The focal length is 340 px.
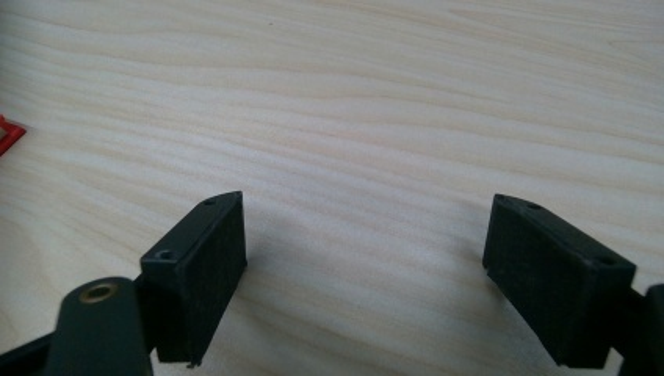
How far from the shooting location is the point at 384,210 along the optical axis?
0.112m

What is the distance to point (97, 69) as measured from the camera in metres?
0.145

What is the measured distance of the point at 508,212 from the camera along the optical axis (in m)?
0.080

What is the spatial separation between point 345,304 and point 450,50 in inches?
4.77

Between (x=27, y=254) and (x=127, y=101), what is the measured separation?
0.066 m

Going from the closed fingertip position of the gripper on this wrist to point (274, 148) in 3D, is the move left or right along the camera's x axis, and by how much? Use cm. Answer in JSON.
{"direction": "left", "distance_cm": 2.9}

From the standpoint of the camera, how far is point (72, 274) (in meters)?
0.101

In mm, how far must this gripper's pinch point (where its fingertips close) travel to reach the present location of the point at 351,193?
8

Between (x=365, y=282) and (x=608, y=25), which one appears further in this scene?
(x=608, y=25)

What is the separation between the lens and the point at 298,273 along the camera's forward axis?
10.1cm

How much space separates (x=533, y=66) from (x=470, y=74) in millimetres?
29

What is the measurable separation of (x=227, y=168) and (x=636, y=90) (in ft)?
0.553

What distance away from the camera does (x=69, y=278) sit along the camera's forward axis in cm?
10.0

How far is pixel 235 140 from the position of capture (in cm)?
12.6

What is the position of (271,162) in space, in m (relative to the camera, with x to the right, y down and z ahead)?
(-0.021, -0.010, 0.121)

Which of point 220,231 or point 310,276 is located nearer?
point 220,231

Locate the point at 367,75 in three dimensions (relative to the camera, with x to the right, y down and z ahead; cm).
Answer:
(1.6, -4.8, 14.4)

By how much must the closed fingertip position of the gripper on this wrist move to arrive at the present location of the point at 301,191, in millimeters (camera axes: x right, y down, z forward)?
(-19, -7, 3)

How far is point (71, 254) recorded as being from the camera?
0.104 meters

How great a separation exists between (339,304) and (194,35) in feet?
0.451

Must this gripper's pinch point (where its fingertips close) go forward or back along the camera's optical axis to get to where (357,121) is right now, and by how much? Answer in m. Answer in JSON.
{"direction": "forward", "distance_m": 0.019}

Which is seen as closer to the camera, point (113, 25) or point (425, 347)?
point (425, 347)

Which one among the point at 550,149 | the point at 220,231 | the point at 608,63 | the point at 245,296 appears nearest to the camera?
the point at 220,231

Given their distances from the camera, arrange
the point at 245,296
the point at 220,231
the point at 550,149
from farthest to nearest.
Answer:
the point at 550,149
the point at 245,296
the point at 220,231

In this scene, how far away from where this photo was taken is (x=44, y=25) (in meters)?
0.160

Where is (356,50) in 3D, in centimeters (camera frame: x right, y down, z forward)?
(1.1, -6.2, 15.2)

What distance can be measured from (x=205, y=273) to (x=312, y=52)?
0.378 ft
